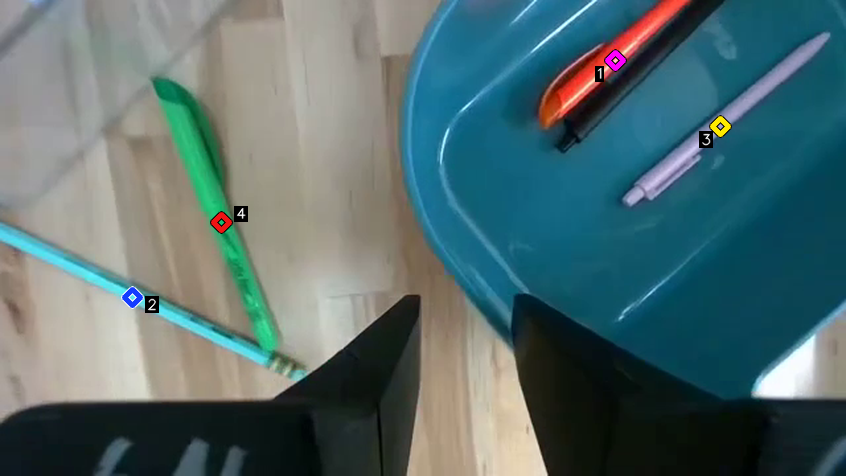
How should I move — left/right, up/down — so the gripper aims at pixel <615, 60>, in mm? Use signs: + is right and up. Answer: (81, 64)
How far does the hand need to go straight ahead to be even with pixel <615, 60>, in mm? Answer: 135
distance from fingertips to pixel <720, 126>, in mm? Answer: 211
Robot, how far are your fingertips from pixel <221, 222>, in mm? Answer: 149
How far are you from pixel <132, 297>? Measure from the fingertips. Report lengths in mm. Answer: 185
